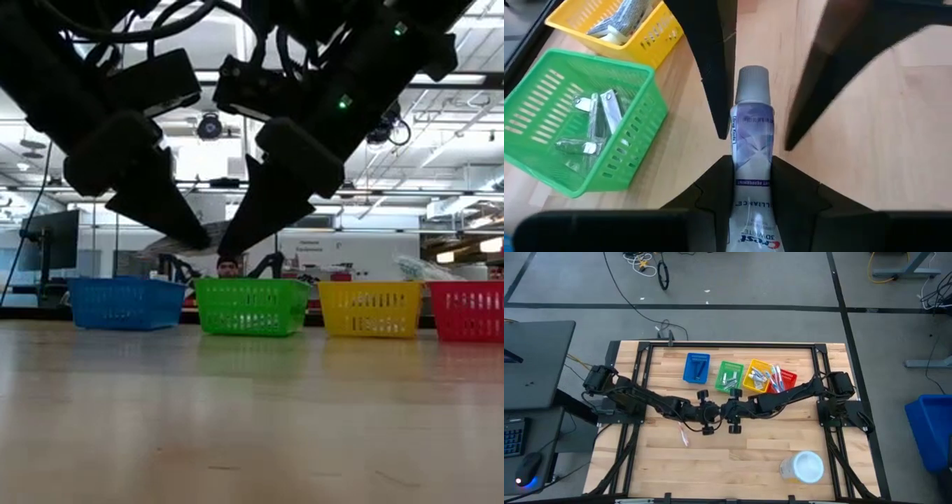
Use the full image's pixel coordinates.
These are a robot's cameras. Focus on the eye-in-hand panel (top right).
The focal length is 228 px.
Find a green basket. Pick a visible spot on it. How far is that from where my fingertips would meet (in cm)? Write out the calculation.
Where the fingertips would meet: pixel (750, 167), depth ≈ 11.0 cm
Green basket: pixel (581, 120), depth ≈ 25.6 cm
Forward = object depth - fingertip depth = 25.6 - 11.0 = 14.6 cm
Right of the fingertips ≈ -17.9 cm
Down from the fingertips ≈ -2.8 cm
Total distance = sqrt(forward^2 + right^2 + down^2) = sqrt(14.6^2 + (-17.9)^2 + (-2.8)^2) = 23.3 cm
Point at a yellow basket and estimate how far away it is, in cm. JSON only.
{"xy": [644, 35], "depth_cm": 22.2}
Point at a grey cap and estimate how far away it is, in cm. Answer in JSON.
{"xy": [753, 85], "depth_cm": 10.3}
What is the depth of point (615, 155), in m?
0.172
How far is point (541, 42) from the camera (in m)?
0.357
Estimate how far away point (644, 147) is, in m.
0.211
